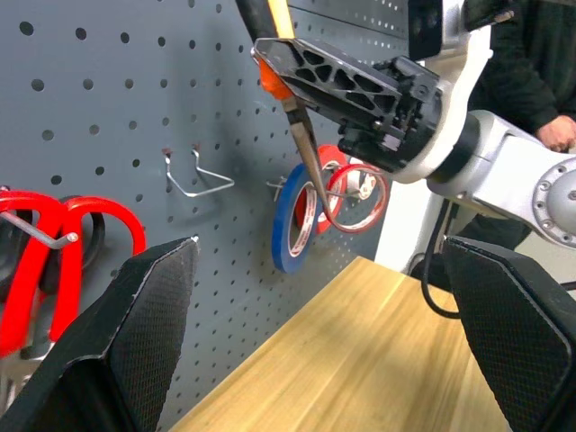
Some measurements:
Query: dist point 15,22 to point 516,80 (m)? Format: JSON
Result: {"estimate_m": 1.098}
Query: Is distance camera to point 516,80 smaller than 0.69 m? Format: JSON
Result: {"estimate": false}
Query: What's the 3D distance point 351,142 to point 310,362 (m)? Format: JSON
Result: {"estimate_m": 0.320}
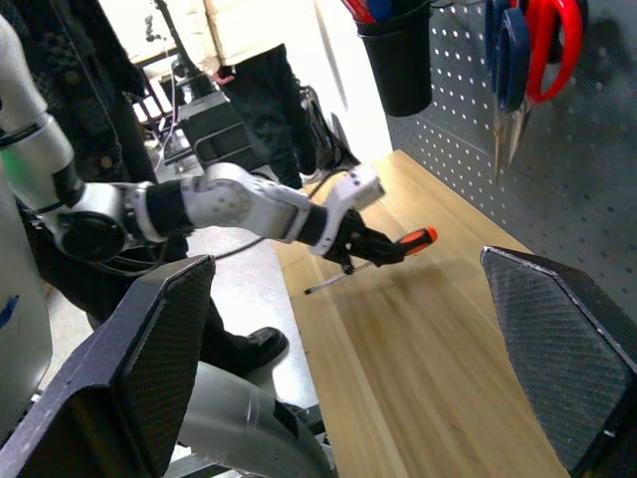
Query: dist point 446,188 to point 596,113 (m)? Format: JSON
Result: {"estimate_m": 0.328}
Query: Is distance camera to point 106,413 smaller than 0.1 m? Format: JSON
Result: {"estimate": true}
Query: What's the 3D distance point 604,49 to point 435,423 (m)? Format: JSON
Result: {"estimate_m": 0.307}
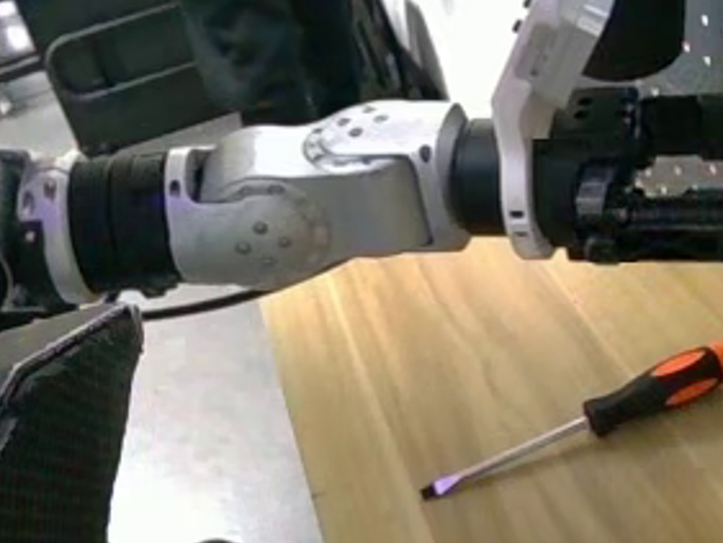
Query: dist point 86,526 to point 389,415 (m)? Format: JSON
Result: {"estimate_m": 0.507}
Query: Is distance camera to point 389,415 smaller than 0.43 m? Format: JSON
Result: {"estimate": false}
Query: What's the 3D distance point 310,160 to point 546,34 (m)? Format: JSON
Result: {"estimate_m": 0.112}
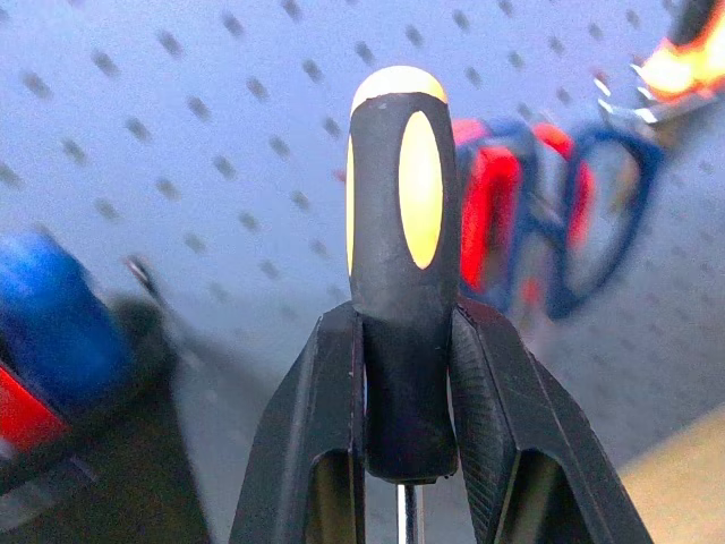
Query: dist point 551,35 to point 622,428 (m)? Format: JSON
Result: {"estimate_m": 0.300}
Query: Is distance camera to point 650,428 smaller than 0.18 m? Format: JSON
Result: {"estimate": false}
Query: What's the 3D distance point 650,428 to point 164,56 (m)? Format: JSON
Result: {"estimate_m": 0.414}
